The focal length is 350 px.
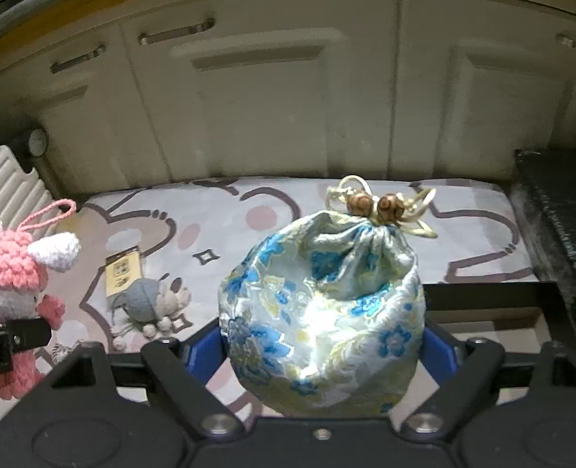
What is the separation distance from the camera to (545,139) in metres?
0.416

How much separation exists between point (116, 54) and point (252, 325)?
458 millimetres

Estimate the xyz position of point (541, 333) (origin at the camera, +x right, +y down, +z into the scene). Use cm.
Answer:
(27.6, 11.1, 30.2)

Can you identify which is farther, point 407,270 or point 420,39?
point 420,39

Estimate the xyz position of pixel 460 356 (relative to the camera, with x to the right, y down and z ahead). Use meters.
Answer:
(0.050, 0.037, 0.090)

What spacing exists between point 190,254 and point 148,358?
0.387 meters

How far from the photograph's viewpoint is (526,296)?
30.7 cm

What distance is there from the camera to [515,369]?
0.240 ft

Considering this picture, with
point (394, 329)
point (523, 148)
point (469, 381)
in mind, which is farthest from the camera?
point (523, 148)

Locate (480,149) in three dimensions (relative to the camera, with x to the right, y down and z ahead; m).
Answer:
(0.284, -0.127, 0.456)

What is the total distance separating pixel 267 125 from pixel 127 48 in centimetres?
23.2

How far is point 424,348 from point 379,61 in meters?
0.376

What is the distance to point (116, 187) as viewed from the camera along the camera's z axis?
586 mm

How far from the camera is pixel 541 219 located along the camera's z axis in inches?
14.01

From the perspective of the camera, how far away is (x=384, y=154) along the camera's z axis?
1.606ft

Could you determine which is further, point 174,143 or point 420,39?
point 174,143

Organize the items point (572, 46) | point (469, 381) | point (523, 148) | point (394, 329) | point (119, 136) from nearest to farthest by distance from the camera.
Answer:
point (469, 381) < point (394, 329) < point (572, 46) < point (523, 148) < point (119, 136)

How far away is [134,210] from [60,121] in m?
0.211

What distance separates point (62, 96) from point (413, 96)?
0.531 metres

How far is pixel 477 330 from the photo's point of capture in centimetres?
33.1

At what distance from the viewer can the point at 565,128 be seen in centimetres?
39.3

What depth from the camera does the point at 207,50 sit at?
395mm

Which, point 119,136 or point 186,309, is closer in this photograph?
point 186,309
